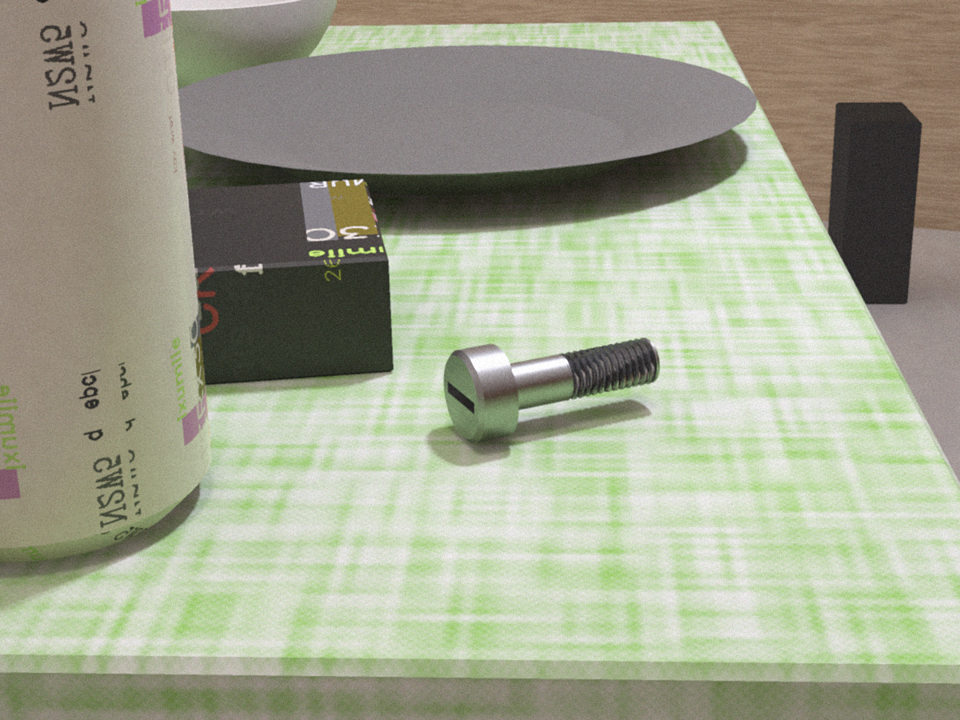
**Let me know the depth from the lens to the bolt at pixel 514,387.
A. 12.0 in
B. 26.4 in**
A

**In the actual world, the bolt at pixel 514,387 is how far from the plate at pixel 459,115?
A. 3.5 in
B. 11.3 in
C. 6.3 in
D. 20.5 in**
B

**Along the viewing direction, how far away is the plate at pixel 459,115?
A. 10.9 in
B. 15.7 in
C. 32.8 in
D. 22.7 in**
D

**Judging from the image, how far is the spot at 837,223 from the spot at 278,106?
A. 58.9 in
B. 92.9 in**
B

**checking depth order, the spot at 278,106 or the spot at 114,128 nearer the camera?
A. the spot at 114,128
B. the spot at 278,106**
A

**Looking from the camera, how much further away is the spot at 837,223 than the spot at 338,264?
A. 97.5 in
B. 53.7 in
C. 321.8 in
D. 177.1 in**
A

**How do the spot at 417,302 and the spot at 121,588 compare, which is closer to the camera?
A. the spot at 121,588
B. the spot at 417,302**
A

